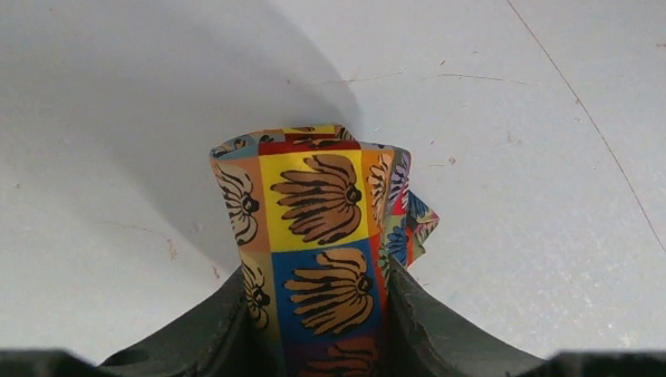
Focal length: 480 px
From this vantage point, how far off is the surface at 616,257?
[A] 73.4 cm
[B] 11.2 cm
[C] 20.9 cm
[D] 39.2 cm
[C] 20.9 cm

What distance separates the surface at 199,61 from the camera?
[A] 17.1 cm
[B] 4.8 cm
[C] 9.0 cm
[A] 17.1 cm

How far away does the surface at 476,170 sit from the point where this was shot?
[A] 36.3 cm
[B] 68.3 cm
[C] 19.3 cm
[C] 19.3 cm

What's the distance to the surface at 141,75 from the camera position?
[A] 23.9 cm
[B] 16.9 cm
[B] 16.9 cm

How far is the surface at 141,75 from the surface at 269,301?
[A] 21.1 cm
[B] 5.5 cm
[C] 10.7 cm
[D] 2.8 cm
[C] 10.7 cm

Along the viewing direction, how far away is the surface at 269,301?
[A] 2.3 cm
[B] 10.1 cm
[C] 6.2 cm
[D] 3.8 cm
[B] 10.1 cm

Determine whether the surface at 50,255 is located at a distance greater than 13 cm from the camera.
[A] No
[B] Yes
[B] Yes

